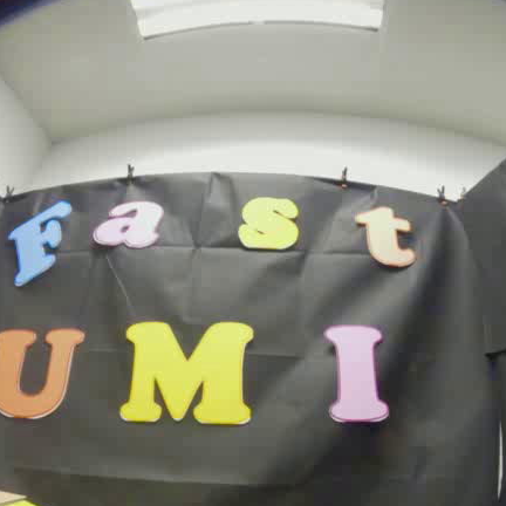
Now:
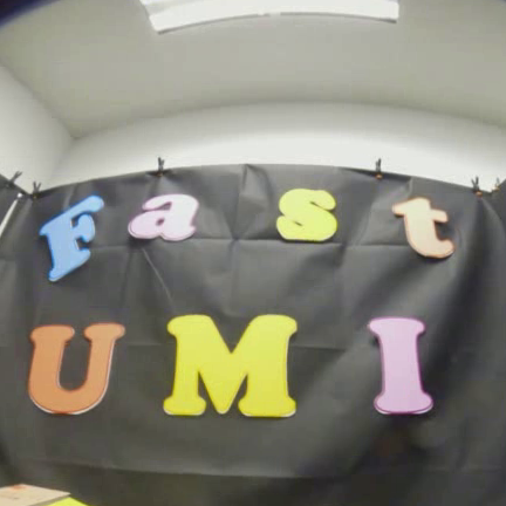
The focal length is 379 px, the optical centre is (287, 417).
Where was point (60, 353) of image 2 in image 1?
[21, 357]
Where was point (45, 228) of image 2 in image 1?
[13, 233]
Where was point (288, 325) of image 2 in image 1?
[245, 332]
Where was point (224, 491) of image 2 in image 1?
[176, 497]
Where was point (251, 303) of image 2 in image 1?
[209, 311]
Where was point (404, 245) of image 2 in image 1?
[365, 254]
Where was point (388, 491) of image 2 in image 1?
[342, 499]
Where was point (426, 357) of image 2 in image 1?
[383, 366]
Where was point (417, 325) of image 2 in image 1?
[375, 333]
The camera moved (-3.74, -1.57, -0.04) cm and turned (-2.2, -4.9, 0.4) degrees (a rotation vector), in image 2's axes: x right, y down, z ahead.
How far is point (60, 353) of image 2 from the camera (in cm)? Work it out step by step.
Match in image 1: (21, 357)
Lens distortion: too large to triangulate
Depth by eye ≈ 100.7 cm
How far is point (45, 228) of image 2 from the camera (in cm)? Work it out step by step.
Match in image 1: (13, 233)
Lens distortion: too large to triangulate
Depth by eye ≈ 104.1 cm
